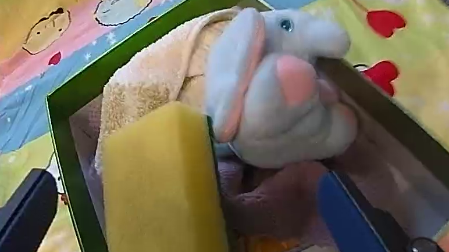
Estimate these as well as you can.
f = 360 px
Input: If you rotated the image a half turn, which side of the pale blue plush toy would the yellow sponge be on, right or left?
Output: Right.
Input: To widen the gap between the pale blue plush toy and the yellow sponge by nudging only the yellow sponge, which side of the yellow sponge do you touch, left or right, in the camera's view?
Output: Right.
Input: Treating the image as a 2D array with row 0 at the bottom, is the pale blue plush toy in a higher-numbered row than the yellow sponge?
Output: Yes.
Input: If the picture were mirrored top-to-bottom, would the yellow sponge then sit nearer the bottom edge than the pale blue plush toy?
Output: No.
